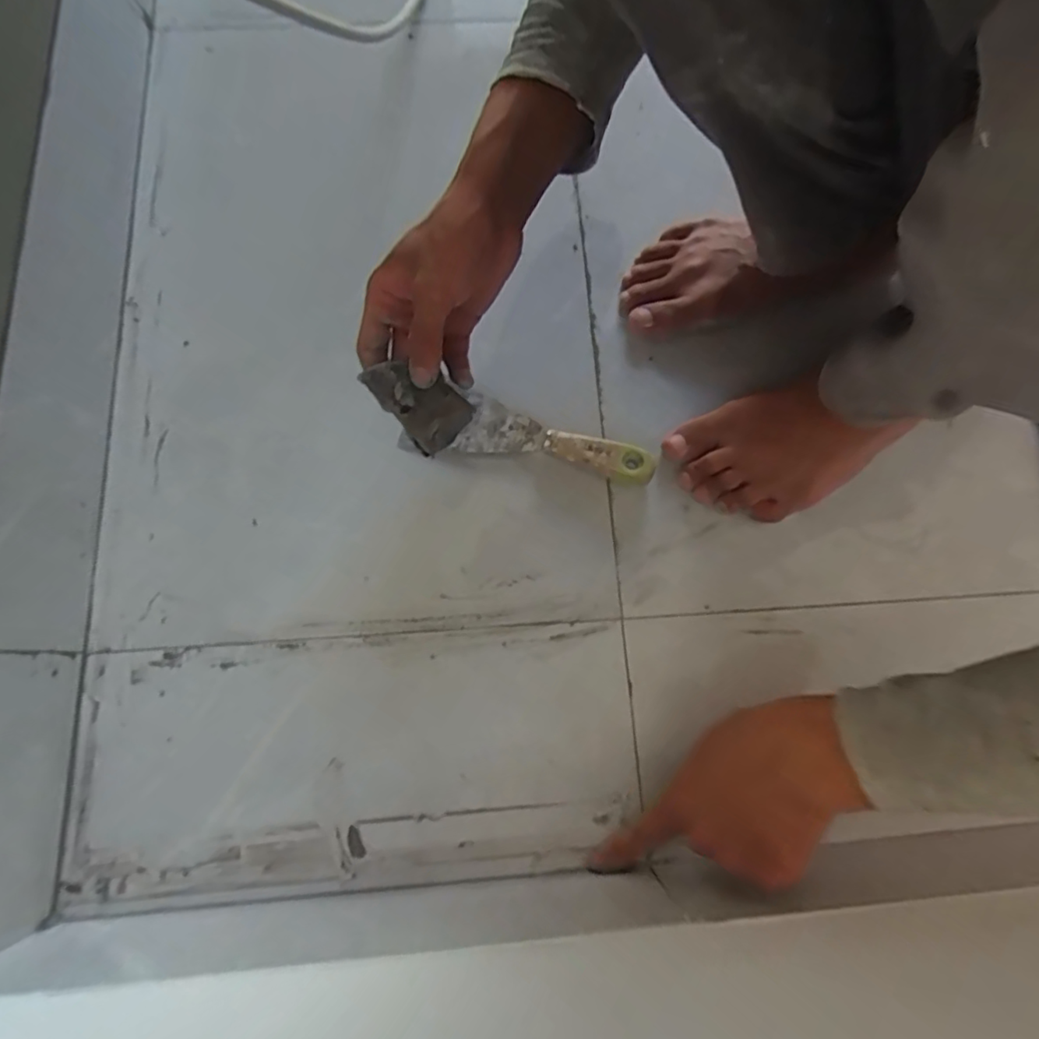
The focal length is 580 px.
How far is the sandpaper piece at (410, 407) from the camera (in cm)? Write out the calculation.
Edge pixels: (370, 367), (449, 446)
Actual size ≈ 7.5 cm
Size in the image = √((449 − 370)² + (446 − 367)²) = 112 px
Distance from the camera = focal length × actual size / size in the image = 580 × 7.5 / 112 = 38.8 cm
